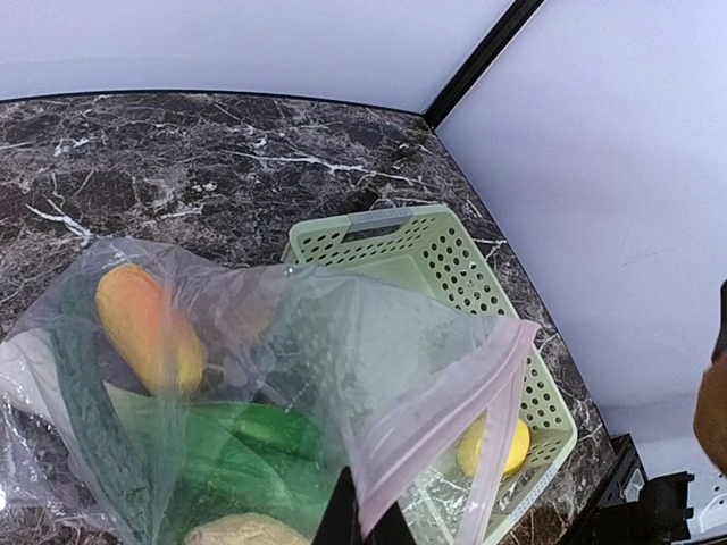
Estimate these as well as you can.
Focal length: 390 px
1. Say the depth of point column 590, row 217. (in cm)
about 55.5 cm
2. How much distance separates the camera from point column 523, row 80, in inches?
about 23.7 in
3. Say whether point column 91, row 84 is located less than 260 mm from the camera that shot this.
no
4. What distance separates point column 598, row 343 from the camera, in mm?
about 567 mm
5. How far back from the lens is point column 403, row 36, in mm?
about 549 mm
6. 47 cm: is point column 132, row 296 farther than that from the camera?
no
